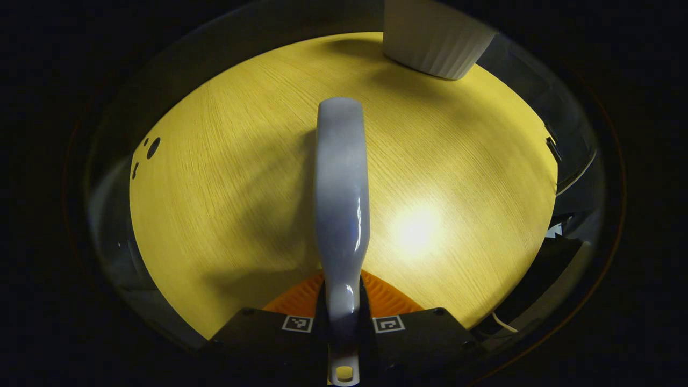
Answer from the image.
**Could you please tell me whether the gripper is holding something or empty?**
Holding something

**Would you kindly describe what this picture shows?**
A gripper with orange fingers holds a glossy grey utensil-like object by its narrow end over a yellowish wood-grain table, with a white ridged container near the far edge.

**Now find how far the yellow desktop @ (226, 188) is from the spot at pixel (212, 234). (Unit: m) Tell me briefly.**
Around 0.07 m.

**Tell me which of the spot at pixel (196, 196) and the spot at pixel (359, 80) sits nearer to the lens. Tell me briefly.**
The spot at pixel (196, 196), I think.

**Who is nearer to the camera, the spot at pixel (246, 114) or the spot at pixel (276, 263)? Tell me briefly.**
Should be the spot at pixel (276, 263).

